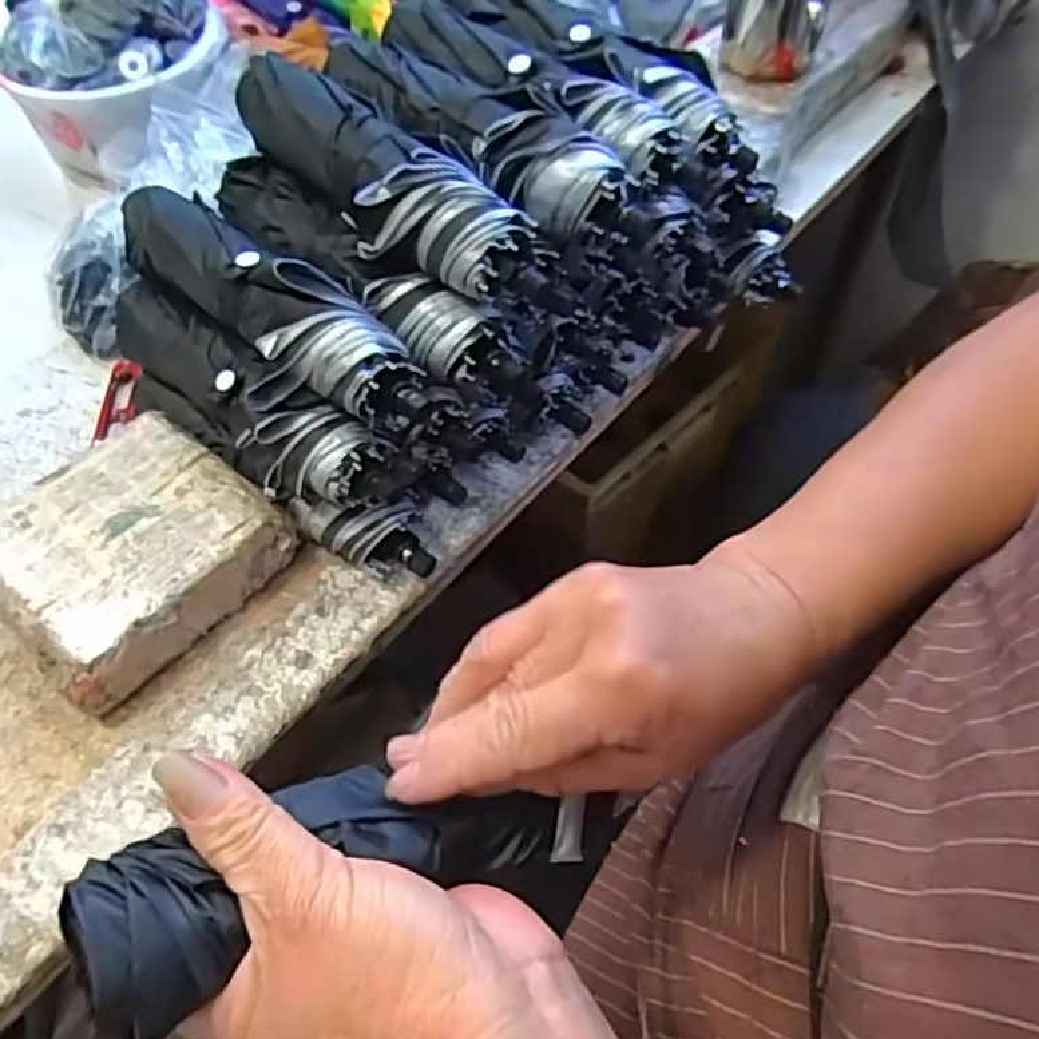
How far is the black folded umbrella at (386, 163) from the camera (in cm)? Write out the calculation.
Edge pixels: (240, 81), (524, 268)
True span ≈ 17.3 cm
Span in the image = sqrt((524 - 240)^2 + (268 - 81)^2) = 340 px
Focal length ≈ 800 px
Depth = focal length * true span / span in the image = 800 * 17.3 / 340 = 40.7 cm
